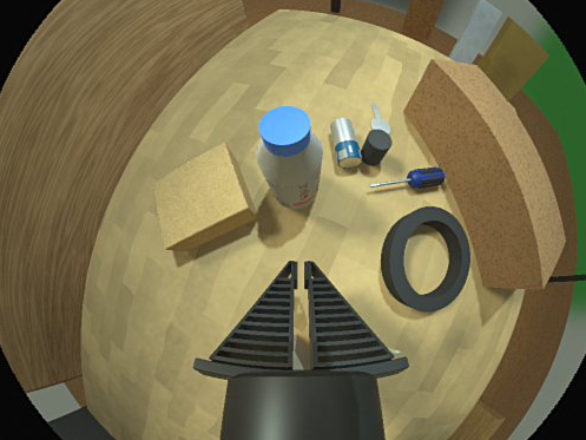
The camera depth at the cylinder near x=375, y=146 is 0.170 metres.
From the viewpoint of this photo, the battery near x=346, y=143 is 0.184 metres away.
From the viewpoint of this photo, the key near x=379, y=120 is 0.213 metres away.
The box near x=203, y=199 is at a depth of 0.168 metres.
